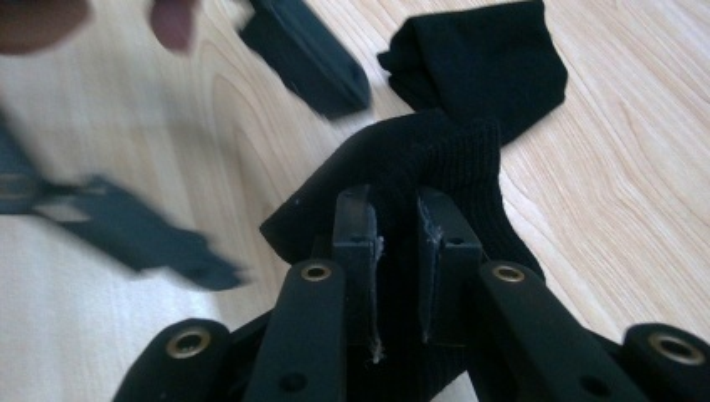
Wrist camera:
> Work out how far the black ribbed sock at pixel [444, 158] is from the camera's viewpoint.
9.8 cm
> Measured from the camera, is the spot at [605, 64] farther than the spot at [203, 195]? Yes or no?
yes
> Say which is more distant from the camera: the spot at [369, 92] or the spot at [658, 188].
the spot at [658, 188]
